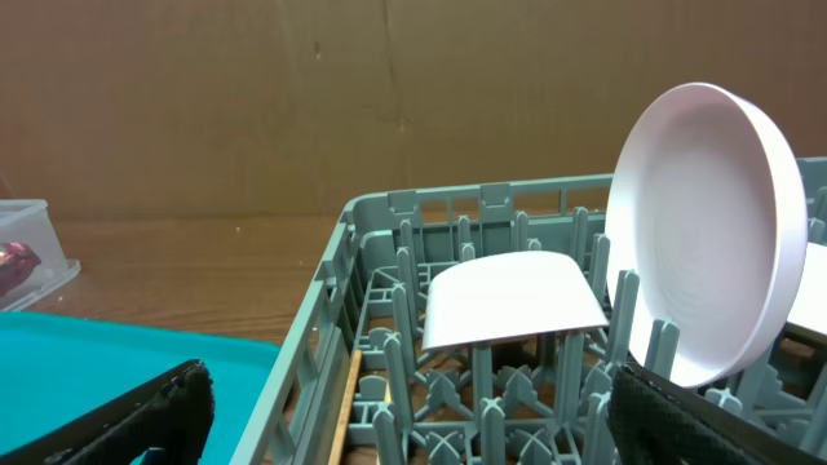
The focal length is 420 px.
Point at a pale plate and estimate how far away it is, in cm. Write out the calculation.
Location: (509, 296)
Opposite edges: (426, 307), (588, 285)
Size in the image = √((588 − 426)² + (307 − 285)²) = 163 px
True size ≈ 9.8 cm
Distance from the camera = focal length × true size ÷ size in the image = 420 × 9.8 ÷ 163 = 25.3 cm
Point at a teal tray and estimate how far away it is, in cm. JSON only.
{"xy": [73, 361], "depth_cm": 40.1}
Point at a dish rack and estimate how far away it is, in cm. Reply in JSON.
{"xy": [489, 415], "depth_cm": 19.5}
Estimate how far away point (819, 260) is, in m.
0.24
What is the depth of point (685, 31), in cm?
48.6
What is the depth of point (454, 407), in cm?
29.7
